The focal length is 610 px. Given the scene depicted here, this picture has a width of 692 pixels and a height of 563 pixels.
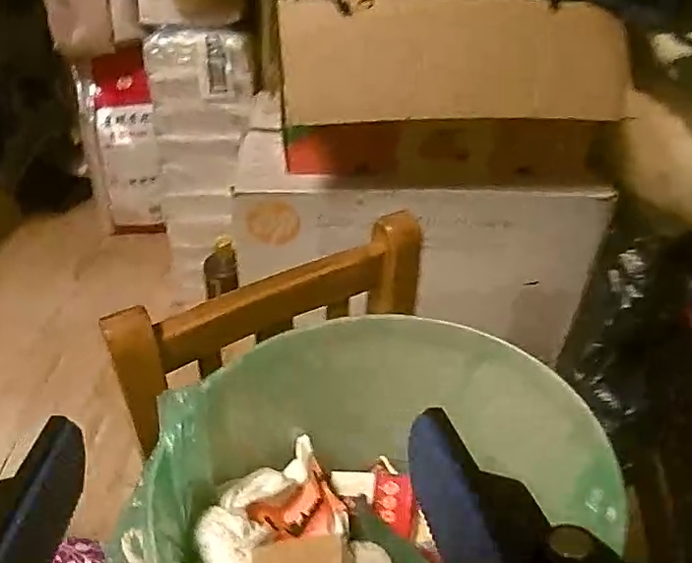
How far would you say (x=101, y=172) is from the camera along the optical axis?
1279 mm

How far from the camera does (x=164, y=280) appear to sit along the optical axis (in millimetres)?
1285

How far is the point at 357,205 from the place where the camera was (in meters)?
0.731

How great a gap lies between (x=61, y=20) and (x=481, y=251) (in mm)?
891

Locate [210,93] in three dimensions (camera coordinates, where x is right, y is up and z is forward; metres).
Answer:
(-0.213, 0.303, 0.924)

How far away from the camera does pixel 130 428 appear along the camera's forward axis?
0.966m

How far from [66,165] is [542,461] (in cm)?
137.8

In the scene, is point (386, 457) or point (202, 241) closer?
point (386, 457)

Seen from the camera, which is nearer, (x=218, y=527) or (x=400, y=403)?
(x=218, y=527)

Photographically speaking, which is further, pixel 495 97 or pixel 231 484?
pixel 495 97

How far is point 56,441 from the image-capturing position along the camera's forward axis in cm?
9.7

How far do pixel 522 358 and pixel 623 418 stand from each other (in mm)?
471

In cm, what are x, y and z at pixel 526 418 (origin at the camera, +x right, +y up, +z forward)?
(11.6, -8.6, 36.7)

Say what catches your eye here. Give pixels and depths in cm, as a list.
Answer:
- pale green liner (392,386): 40.3 cm

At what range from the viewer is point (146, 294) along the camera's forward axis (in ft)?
4.075

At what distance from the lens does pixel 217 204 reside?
41.55 inches

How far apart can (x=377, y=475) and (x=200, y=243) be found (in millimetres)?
807

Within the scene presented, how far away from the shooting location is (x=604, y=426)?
73.2 centimetres
